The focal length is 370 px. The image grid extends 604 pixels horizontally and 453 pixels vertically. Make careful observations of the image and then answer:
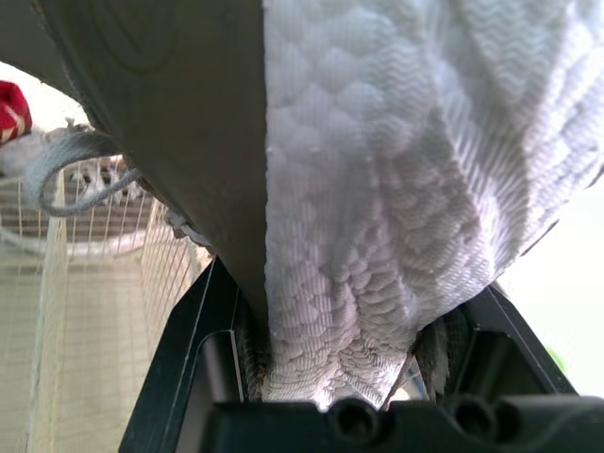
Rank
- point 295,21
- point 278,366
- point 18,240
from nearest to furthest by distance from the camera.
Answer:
point 295,21, point 278,366, point 18,240

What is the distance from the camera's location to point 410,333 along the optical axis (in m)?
0.071

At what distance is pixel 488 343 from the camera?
6.3cm

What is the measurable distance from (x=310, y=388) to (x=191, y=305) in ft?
0.119

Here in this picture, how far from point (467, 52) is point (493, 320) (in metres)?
0.044

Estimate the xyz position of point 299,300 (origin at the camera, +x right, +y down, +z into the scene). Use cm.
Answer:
(0.0, 1.3, 6.2)

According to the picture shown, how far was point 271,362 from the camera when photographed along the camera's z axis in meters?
0.078

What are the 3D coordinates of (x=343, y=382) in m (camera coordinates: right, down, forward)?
(0.010, 0.038, 0.088)

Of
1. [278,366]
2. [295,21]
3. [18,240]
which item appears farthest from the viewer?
[18,240]

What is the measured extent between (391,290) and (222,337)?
0.030 metres

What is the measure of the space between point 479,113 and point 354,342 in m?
0.048

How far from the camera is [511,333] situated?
6.2 centimetres

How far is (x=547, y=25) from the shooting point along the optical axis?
0.171 feet

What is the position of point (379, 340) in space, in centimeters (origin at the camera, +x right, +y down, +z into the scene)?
(1.6, 2.3, 7.3)

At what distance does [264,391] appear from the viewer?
8.6 centimetres

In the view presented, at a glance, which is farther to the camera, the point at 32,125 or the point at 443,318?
the point at 32,125

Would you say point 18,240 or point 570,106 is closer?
point 570,106

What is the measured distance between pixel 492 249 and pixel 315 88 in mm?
39

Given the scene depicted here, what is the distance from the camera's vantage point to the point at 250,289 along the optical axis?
0.222 feet

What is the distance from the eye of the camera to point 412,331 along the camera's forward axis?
7.1 centimetres

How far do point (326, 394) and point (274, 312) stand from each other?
3.9 cm

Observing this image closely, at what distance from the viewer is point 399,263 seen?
59mm

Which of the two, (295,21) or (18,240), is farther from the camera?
(18,240)
